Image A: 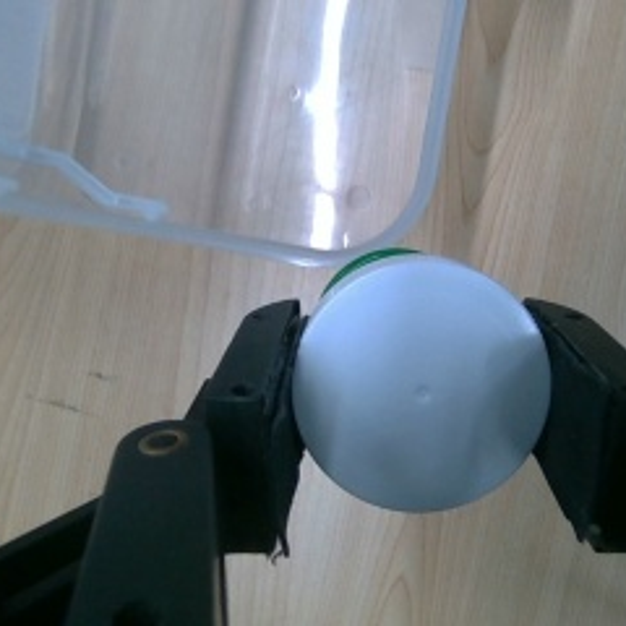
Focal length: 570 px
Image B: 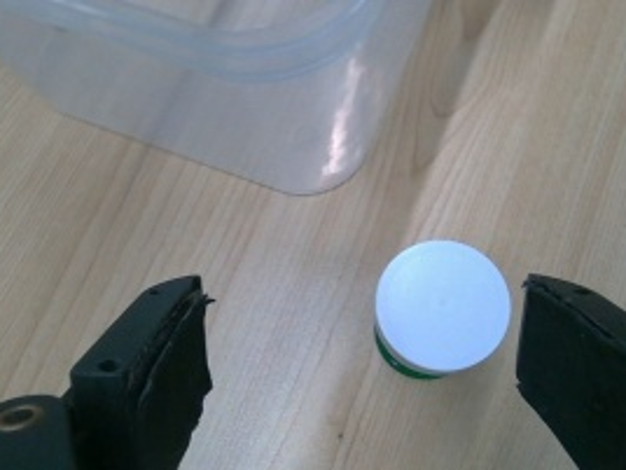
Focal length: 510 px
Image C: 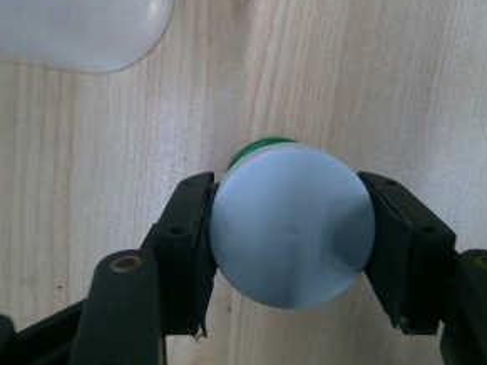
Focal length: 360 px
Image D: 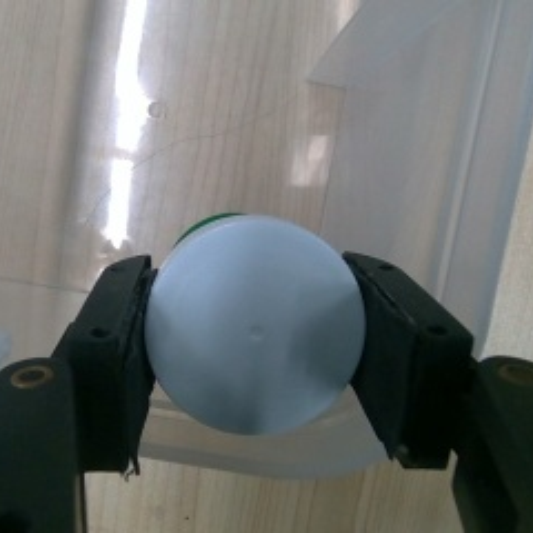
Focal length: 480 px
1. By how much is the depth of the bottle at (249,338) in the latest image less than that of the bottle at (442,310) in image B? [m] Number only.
0.066
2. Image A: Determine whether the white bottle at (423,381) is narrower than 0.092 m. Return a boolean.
true
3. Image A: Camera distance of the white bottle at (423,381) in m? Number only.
0.086
